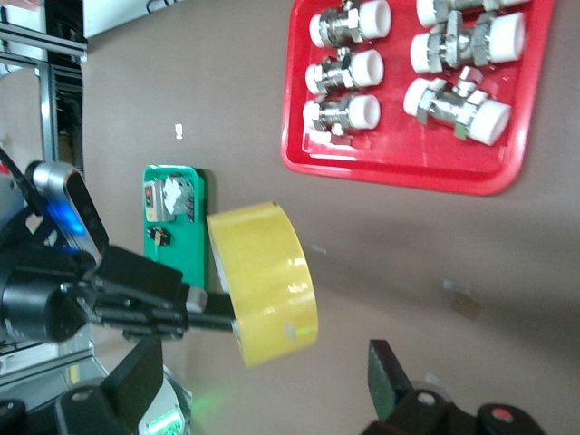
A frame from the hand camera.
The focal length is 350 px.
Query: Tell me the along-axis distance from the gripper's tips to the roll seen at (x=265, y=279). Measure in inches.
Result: 4.4 in
